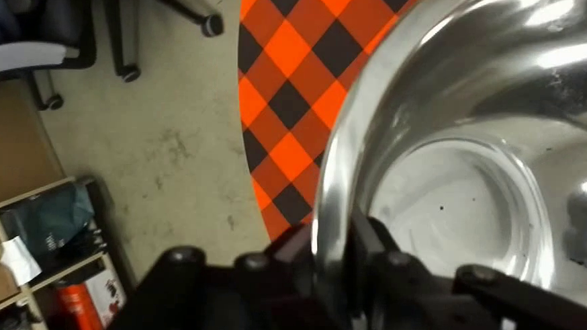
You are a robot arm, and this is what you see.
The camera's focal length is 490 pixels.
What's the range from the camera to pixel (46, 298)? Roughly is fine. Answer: Approximately 215 cm
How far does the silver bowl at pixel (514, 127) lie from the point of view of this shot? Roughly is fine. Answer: Approximately 24 cm
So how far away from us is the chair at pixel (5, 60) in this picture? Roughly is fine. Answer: Approximately 113 cm
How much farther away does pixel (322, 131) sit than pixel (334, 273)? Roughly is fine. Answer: Approximately 39 cm
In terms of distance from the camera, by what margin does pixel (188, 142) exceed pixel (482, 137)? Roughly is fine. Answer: Approximately 148 cm
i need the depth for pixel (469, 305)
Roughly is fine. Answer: Approximately 11 cm
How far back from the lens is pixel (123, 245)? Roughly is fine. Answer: Approximately 223 cm
